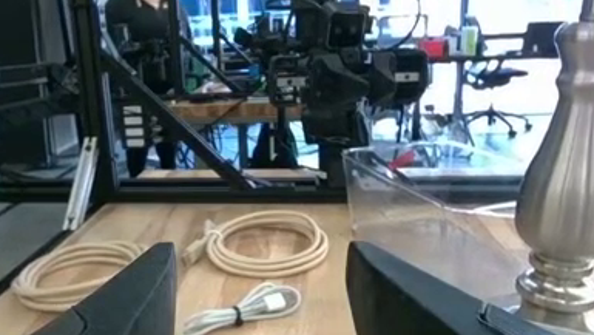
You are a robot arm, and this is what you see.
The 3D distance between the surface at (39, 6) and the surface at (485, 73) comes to 347.5 centimeters.
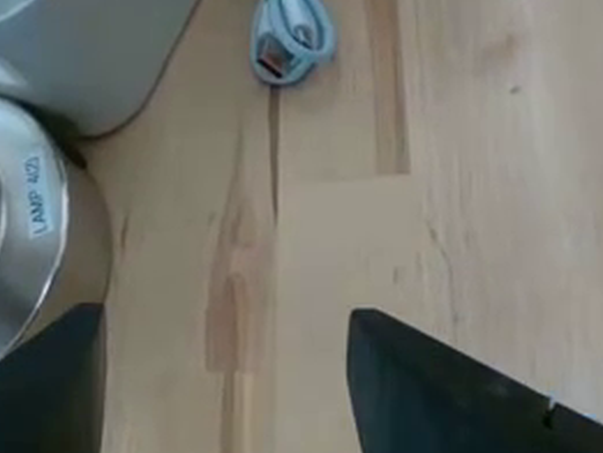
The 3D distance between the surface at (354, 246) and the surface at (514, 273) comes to 4.7 centimeters.
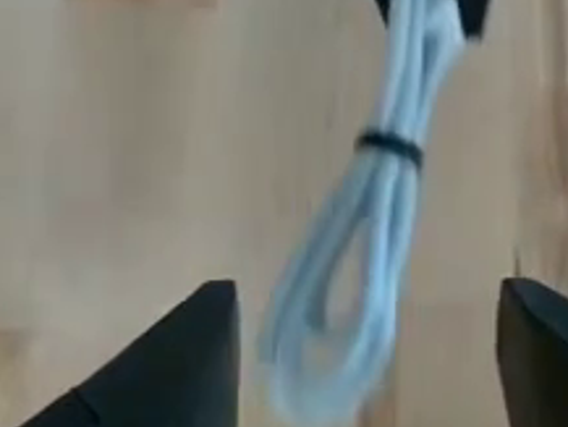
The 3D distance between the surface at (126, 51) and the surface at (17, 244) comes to 6.1 centimeters.
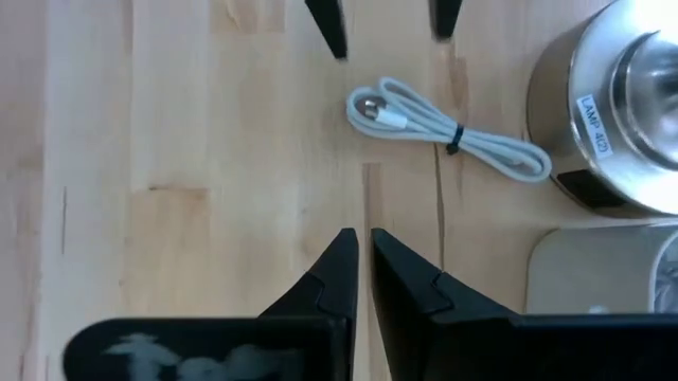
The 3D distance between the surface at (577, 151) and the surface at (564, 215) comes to 4.6 centimeters.
